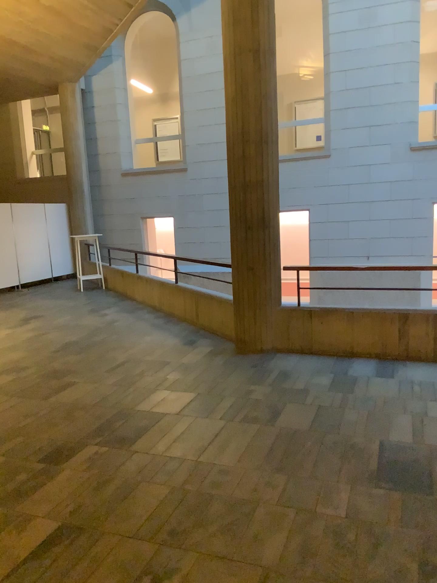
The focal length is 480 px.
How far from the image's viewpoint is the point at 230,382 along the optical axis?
4324mm

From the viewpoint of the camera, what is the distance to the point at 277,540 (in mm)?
2246

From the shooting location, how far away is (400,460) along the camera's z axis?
2883mm

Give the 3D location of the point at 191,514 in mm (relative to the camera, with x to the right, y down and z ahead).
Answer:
(-134, 1166, 2455)

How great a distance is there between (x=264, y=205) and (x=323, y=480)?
2.96 metres

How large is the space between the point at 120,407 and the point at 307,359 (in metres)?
1.98

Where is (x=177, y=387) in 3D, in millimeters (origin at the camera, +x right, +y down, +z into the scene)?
(-352, 898, 4250)

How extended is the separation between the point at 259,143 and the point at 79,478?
3.49m

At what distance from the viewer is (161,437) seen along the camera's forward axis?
332cm

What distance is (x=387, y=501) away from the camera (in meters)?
2.49

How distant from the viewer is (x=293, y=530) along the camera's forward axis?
90.7 inches

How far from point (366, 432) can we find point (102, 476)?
1.73m

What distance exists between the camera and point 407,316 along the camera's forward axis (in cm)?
484

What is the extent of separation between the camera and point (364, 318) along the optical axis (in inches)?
197

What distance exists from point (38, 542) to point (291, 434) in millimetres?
1667

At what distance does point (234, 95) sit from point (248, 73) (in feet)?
0.85

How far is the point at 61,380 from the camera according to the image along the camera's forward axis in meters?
4.53

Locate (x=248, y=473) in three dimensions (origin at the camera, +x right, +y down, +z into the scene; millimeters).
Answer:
(178, 1097, 2812)
